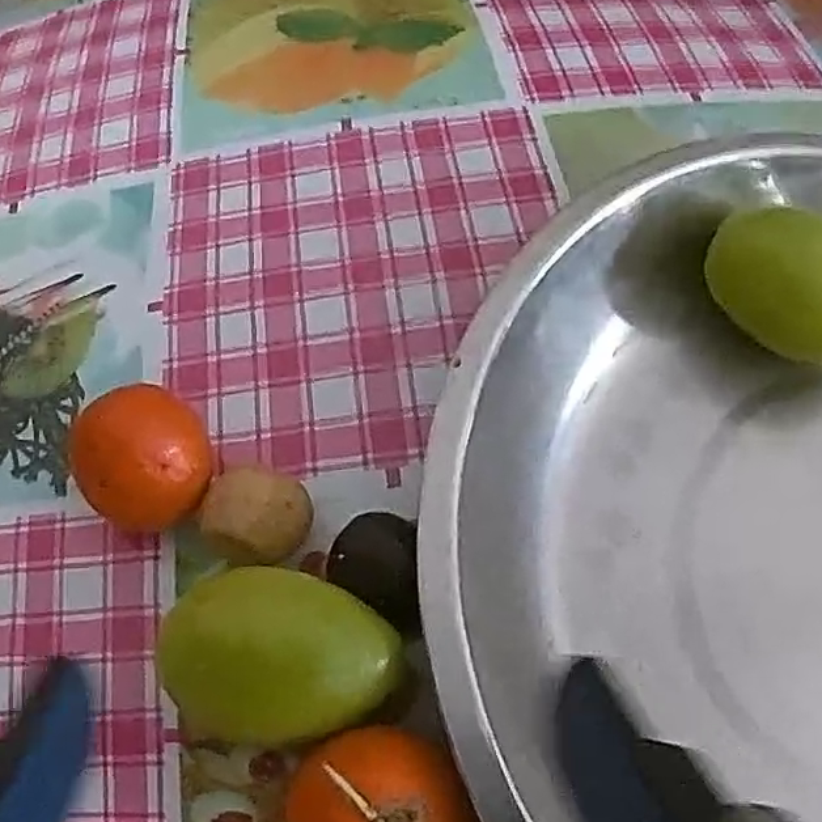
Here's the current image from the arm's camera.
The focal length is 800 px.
**In a y-up frame laid over the photo, is the y component of the offset vector from the tangerine near (x=373, y=810) toward the large green fruit near (x=271, y=657) positive or negative? Answer in JSON.**
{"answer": "positive"}

**If the image is read out row by row starting from the top, is the tangerine near (x=373, y=810) reached before the large green fruit near (x=271, y=657)? Answer in JSON.**
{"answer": "no"}

